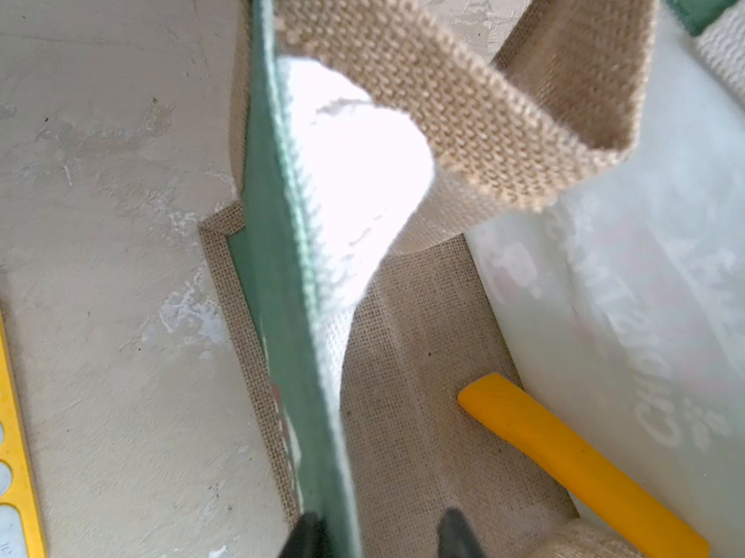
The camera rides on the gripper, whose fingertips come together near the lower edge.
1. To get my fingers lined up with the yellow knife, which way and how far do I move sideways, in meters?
0.105 to the right
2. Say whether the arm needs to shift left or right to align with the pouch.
right
